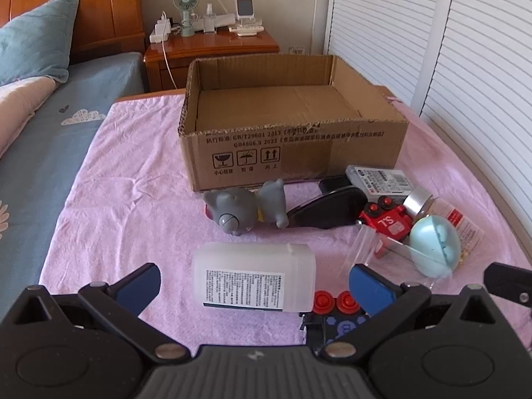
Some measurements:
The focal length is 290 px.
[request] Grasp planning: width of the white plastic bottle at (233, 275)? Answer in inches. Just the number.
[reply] 1.8
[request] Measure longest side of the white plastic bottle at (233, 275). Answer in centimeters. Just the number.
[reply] 8.0
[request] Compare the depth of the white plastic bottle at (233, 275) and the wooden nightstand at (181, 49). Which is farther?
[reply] wooden nightstand
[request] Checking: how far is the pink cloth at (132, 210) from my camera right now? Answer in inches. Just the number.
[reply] 11.6
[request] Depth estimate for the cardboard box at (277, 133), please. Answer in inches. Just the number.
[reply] 10.7
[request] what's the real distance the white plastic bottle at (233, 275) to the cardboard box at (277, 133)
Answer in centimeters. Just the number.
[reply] 14.9
